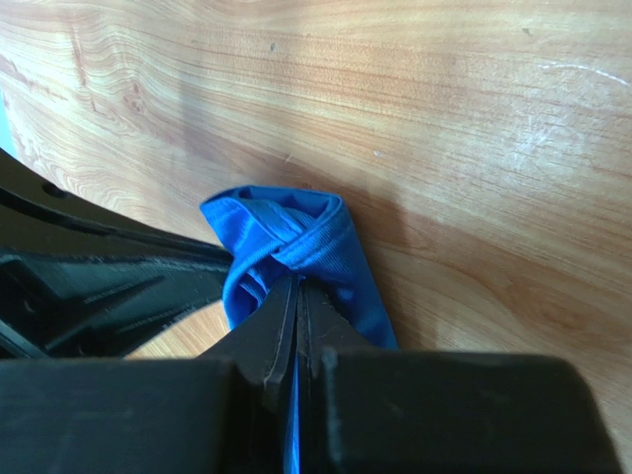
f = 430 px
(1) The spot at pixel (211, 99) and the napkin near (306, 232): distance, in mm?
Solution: About 94 millimeters.
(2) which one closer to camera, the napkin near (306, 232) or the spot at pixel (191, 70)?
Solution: The napkin near (306, 232), it seems.
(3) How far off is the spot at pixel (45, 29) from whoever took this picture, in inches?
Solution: Approximately 12.7 inches.
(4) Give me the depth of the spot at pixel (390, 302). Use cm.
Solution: The spot at pixel (390, 302) sits about 14.1 centimeters away.
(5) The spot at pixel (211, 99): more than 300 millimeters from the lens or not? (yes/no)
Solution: No.
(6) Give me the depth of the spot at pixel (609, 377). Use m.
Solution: I'd say 0.100 meters.
